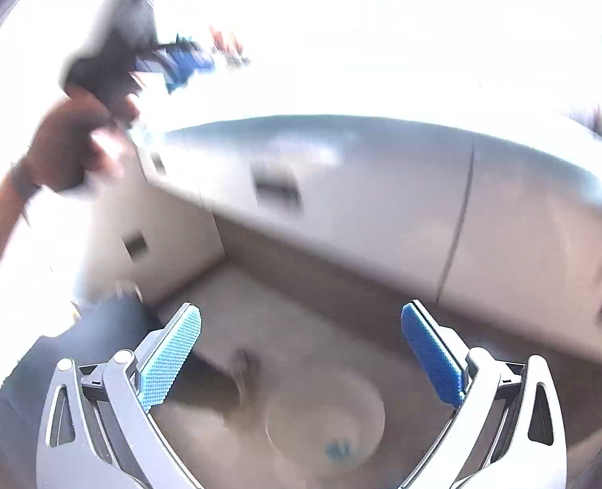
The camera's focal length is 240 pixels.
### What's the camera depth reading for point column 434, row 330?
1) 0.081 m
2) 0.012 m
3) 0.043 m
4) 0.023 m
1

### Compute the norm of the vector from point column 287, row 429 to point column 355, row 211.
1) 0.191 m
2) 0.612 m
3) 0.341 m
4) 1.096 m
2

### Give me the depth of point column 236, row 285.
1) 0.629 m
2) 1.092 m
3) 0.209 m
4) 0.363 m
2

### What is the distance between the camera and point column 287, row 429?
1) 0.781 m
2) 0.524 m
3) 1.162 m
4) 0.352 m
2

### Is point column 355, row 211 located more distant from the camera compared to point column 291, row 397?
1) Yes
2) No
2

